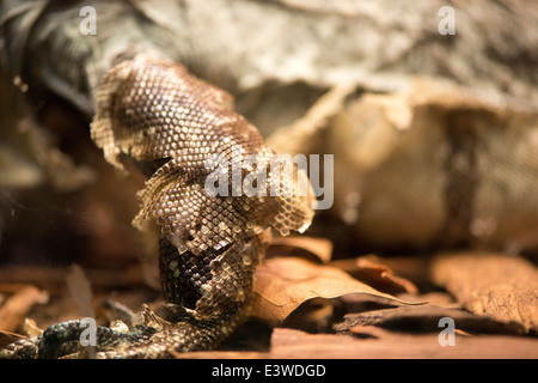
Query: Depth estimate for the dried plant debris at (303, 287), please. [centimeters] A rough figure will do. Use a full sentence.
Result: Relative to the camera, the dried plant debris at (303, 287) sits at a depth of 24 cm.
